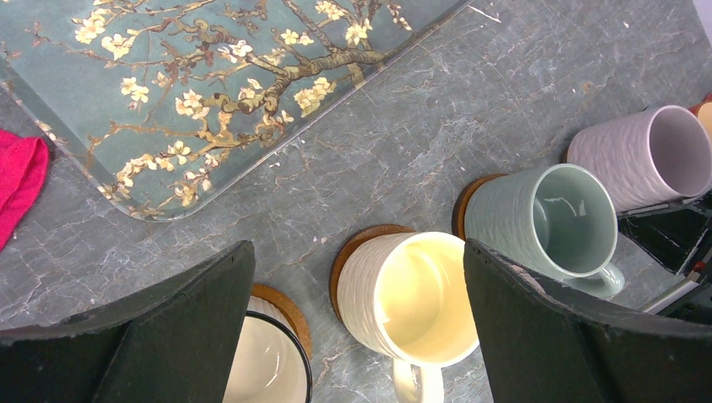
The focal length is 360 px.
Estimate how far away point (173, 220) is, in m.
0.29
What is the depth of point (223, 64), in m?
0.32
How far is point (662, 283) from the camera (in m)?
0.43
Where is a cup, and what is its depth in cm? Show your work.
Location: (644, 151)
Opposite edges: (630, 116), (650, 205)
Size in pixels = √((650 − 630)² + (205 − 116)²) = 91 px
True size ≈ 8.7 cm
Depth = focal length × true size / size in pixels = 360 × 8.7 / 91 = 34.4 cm
